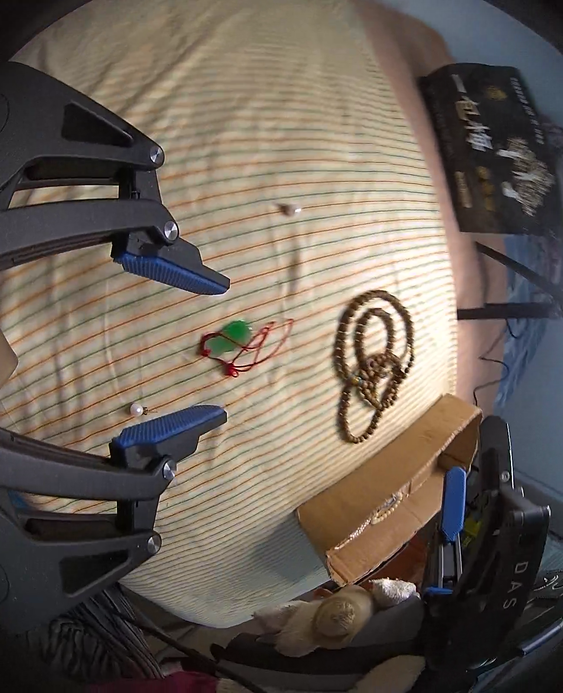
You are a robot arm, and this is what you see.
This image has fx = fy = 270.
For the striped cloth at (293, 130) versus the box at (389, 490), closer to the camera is the striped cloth.
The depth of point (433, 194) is 9in.
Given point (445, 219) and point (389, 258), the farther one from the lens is point (445, 219).
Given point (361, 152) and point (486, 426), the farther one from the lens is point (361, 152).
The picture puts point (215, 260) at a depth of 6in.
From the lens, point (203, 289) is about 4in away.
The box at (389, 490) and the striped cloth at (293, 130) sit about 12in from each other.
